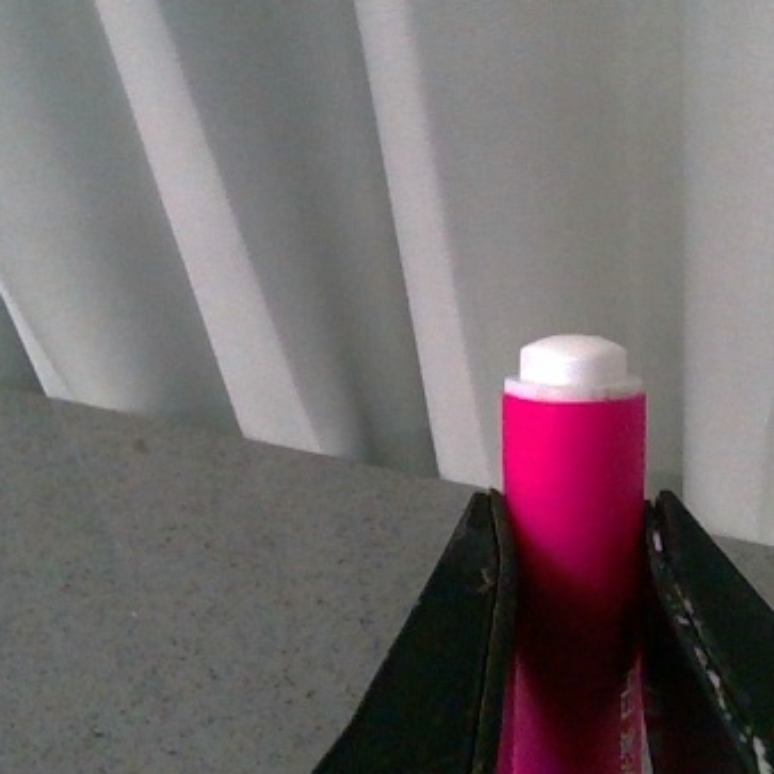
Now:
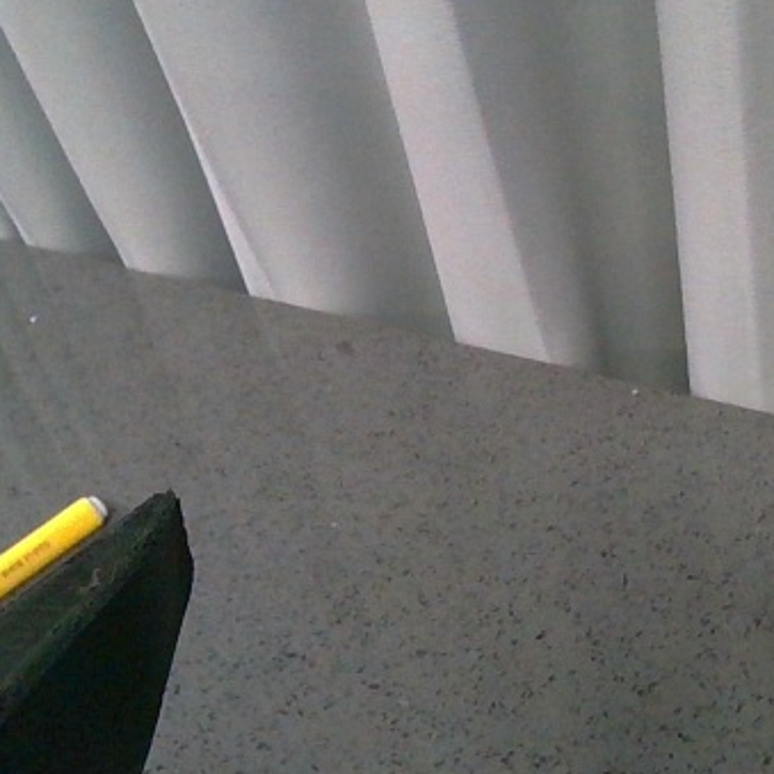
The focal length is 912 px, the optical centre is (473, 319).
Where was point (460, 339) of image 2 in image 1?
[245, 434]
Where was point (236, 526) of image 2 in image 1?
[42, 623]
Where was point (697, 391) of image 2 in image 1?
[442, 474]
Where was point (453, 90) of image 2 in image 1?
[226, 237]
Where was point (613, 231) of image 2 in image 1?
[370, 341]
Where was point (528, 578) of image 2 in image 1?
[301, 647]
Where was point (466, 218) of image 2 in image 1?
[244, 336]
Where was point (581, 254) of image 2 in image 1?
[344, 361]
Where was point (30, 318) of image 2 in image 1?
out of view
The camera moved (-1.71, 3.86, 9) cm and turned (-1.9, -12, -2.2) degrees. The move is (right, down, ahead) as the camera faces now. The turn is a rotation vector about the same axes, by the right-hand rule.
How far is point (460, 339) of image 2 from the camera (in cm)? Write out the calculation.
Match in image 1: (245, 434)
Lens distortion: small
Without the rotation = (245, 434) rotated by (1.9, 12, 2.2) degrees = (437, 395)
Disparity in y = 395 − 339 = 56 px
Pixels from centre = 395 − 319 = 76 px
Depth = (focal length × move down − pixels from centre × move ahead) ÷ disparity = (912 × 3.86 − 76 × 9) ÷ 56 = (3520.32 − 684) ÷ 56 = 2836.32 ÷ 56 = 50.6 cm
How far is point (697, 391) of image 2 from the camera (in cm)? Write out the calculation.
Match in image 1: (442, 474)
Lens distortion: small
Without the rotation = (442, 474) rotated by (1.9, 12, 2.2) degrees = (629, 447)
Disparity in x = 629 − 697 = -68 px
Pixels from centre = 629 − 473 = 156 px
Depth = (focal length × move right − pixels from centre × move ahead) ÷ disparity = (912 × (-1.71) − 156 × 9) ÷ (-68) = (-1559.52 − 1404) ÷ (-68) = -2963.52 ÷ (-68) = 43.6 cm
